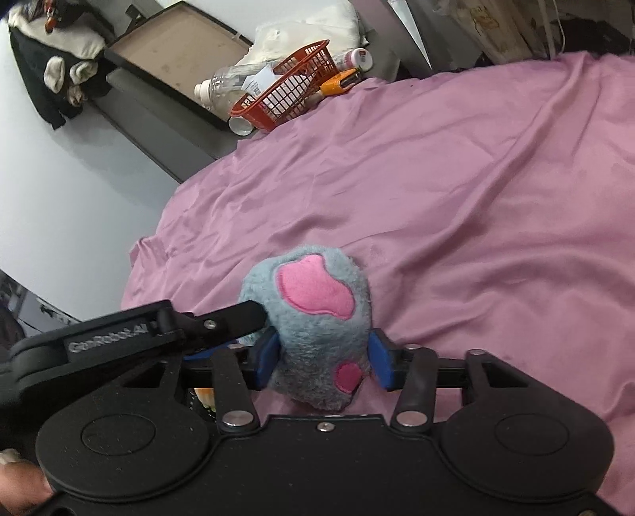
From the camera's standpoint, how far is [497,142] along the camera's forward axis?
0.190m

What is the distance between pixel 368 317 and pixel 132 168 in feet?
5.131

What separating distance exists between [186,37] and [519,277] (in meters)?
0.924

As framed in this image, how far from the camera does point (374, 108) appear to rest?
29.6 centimetres

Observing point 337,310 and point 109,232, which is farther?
point 109,232

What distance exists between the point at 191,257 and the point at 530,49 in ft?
2.453

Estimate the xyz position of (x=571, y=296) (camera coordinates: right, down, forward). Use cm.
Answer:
(13.3, 1.9, 11.8)

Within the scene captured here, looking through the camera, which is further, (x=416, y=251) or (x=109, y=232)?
(x=109, y=232)

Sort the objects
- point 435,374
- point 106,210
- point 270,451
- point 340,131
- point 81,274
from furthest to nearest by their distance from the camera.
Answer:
point 106,210 > point 81,274 > point 340,131 > point 435,374 > point 270,451

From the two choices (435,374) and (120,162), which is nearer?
(435,374)

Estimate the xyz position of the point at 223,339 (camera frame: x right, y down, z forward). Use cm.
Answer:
(-4.8, 3.7, 13.0)

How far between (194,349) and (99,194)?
1.459 meters

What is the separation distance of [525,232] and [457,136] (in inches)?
4.27

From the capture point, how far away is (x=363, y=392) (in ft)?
0.484

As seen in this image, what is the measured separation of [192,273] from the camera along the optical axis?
351 millimetres

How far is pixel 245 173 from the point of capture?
1.286 ft

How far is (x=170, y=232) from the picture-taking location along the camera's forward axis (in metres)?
0.429

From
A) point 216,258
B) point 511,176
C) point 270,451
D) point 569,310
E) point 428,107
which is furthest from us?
point 216,258

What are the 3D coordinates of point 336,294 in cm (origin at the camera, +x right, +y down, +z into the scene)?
(0.5, 1.6, 14.2)

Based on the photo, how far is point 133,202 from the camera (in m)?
1.248

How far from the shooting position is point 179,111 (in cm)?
56.6

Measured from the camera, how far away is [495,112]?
0.202m

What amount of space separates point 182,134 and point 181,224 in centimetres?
29.7
